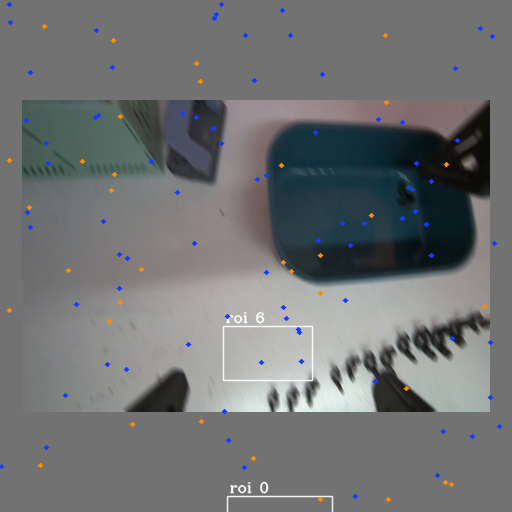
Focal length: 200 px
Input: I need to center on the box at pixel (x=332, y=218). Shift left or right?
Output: Right.
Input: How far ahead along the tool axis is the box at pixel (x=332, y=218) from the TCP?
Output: Approx. 21 cm.
